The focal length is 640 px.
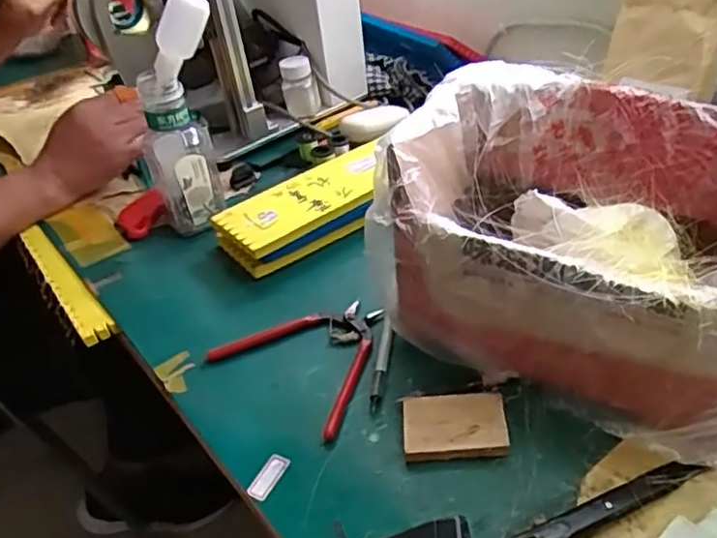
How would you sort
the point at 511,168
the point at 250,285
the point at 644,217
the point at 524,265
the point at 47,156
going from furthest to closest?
the point at 47,156
the point at 250,285
the point at 511,168
the point at 644,217
the point at 524,265

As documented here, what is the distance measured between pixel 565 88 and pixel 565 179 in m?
0.071

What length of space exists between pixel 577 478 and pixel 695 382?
10.0 cm

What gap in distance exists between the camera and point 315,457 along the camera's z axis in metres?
0.452

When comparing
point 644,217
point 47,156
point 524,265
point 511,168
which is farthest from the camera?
point 47,156

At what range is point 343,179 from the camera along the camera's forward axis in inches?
26.19

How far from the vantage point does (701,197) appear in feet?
1.516

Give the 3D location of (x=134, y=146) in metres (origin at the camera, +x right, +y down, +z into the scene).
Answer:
(-0.238, -0.131, 0.716)

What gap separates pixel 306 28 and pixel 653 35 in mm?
395

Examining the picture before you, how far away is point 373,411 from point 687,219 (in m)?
0.277

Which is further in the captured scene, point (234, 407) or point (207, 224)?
point (207, 224)

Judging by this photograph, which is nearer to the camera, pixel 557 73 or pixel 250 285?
pixel 557 73

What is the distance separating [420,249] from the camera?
1.474ft

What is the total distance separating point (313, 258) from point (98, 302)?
19.6 cm

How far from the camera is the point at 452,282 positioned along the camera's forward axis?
45.3cm

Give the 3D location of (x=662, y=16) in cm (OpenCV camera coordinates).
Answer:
(31.0, -25.8, 64.3)

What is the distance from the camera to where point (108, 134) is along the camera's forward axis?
0.697 metres

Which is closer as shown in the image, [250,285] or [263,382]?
[263,382]

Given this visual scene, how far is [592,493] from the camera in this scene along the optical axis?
0.403 metres

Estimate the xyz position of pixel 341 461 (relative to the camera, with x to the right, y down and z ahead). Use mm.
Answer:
(-12, 134, 448)

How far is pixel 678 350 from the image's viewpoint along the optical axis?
0.374 m

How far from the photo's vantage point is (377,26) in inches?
34.74

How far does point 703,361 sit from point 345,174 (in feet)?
1.344
